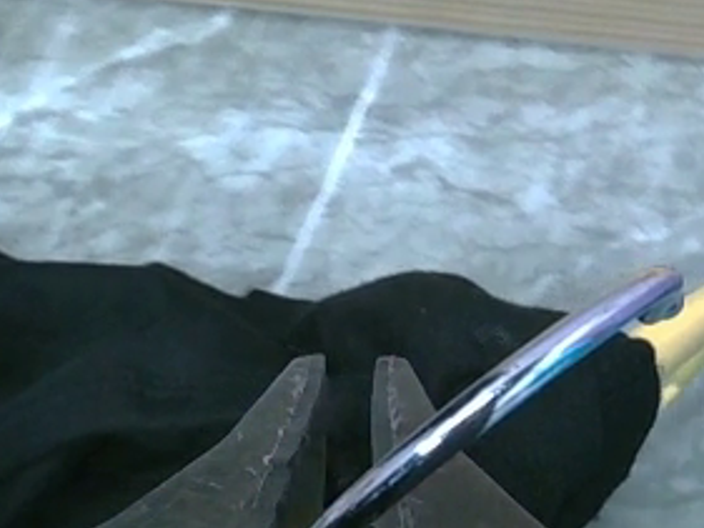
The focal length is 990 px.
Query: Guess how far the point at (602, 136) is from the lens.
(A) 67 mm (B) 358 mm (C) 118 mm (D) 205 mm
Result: B
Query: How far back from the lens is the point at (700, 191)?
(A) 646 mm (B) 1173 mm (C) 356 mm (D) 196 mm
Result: C
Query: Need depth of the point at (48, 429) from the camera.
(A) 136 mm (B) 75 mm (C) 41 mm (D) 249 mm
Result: D
